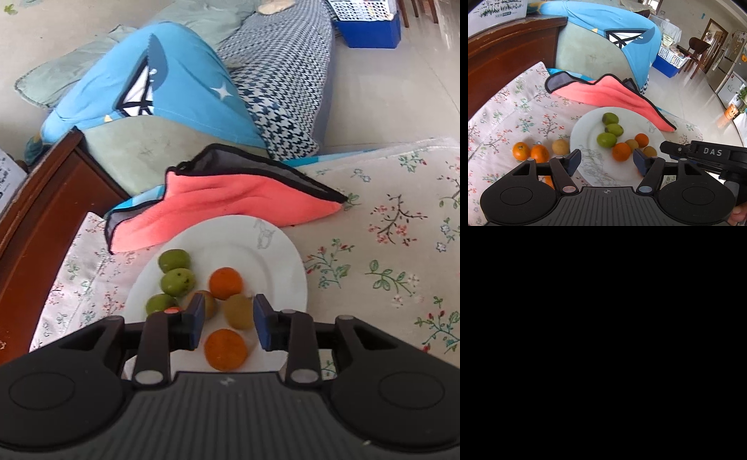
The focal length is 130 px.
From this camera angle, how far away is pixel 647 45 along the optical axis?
296 mm

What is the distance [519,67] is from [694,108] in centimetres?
155.6

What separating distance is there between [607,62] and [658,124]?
23.1cm

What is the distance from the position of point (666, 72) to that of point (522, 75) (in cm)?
172.7

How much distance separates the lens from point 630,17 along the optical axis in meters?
0.260

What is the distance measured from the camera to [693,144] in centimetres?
12.1

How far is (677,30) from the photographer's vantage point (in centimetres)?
162.3

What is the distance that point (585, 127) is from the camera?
0.249 meters

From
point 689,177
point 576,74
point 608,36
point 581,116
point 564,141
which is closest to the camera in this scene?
point 689,177

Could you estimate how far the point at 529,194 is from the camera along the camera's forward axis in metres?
0.050

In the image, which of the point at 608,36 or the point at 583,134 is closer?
the point at 583,134

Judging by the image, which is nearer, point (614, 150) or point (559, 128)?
point (614, 150)

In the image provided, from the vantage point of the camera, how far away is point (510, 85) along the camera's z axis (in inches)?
9.13

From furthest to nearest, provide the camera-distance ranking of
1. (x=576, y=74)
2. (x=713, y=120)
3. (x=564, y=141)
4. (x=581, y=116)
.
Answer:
(x=713, y=120) > (x=576, y=74) > (x=581, y=116) > (x=564, y=141)

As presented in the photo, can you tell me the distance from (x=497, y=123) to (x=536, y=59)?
8.32 inches

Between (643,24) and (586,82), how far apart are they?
23.0cm

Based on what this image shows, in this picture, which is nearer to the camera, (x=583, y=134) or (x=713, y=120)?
(x=583, y=134)

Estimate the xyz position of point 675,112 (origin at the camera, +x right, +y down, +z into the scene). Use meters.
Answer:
(0.597, -0.065, 1.039)

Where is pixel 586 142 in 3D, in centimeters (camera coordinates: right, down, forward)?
(-3.8, 4.0, 23.2)

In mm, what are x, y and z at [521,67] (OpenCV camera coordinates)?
(-224, -135, 262)

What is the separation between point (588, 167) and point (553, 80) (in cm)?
24.7

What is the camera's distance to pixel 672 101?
3.795 feet

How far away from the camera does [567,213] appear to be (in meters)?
0.042
